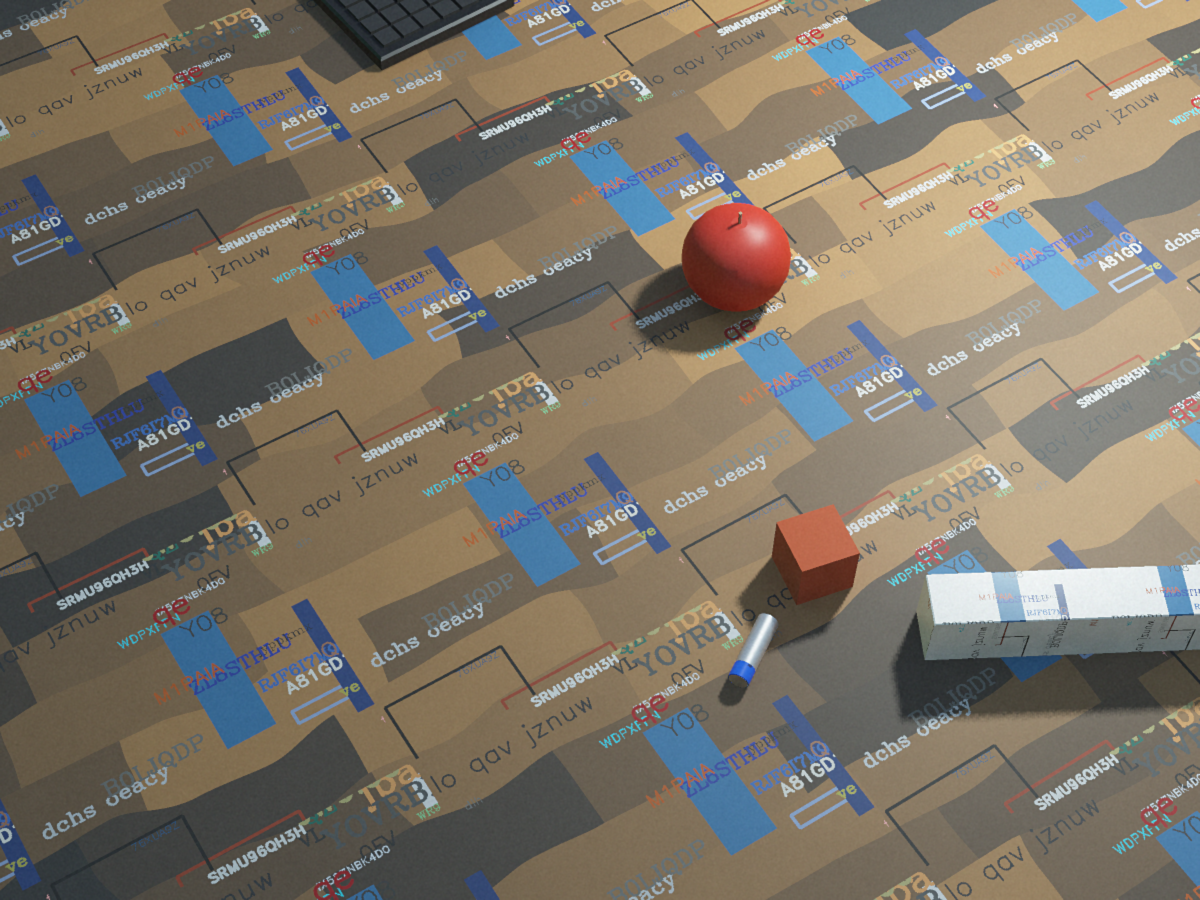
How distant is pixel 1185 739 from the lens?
4.100 ft

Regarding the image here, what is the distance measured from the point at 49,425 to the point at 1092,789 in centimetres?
73.9

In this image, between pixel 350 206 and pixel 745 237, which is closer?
pixel 745 237

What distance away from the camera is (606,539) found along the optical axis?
1.334m

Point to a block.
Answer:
(815,554)

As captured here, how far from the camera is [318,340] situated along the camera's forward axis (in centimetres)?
143.3

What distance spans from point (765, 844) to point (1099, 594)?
0.267 meters

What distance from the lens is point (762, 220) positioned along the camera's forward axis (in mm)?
1412

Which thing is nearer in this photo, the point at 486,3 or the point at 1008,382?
the point at 1008,382

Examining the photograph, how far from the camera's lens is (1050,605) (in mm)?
1254

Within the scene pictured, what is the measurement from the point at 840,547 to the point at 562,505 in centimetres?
19.4

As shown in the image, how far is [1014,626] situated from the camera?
4.108 feet

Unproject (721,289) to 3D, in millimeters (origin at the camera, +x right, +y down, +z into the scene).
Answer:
(86, -113, 1408)

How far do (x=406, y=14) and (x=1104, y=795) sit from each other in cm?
82.8

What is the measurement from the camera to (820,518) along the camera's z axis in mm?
1297

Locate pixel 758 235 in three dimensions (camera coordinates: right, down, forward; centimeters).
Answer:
(11.1, -15.1, 140.3)

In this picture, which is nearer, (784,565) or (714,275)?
(784,565)

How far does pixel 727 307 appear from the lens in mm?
1425
